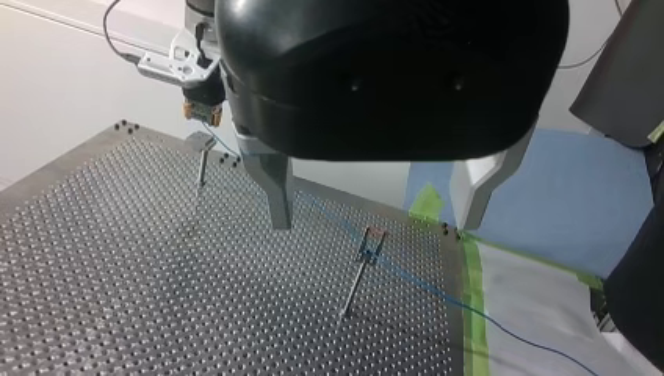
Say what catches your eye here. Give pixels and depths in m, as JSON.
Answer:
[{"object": "thin clip post", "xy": [356, 282], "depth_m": 0.724}, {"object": "green tape", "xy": [470, 317], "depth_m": 0.836}]

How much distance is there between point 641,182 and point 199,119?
116.6 centimetres

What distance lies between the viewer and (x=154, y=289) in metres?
0.69

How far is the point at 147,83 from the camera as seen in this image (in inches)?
60.96

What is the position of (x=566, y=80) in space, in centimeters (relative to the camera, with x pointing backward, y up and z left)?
(-151.5, 38.8, -72.5)

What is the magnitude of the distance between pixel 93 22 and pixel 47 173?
861 millimetres

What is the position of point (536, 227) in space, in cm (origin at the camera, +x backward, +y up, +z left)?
(-123.4, -6.5, -51.4)

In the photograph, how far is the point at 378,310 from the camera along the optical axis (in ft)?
2.56

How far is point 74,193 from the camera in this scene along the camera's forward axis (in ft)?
2.69

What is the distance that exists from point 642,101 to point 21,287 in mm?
1509

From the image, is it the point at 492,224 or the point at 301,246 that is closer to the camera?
the point at 301,246

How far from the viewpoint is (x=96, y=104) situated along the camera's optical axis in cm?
161.3

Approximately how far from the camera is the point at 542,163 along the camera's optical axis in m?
1.36

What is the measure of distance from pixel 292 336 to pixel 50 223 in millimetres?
418

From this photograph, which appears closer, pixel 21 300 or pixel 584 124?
pixel 21 300

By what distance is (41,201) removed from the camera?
2.565ft

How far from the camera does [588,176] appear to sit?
4.350ft

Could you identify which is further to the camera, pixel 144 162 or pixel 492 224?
pixel 492 224
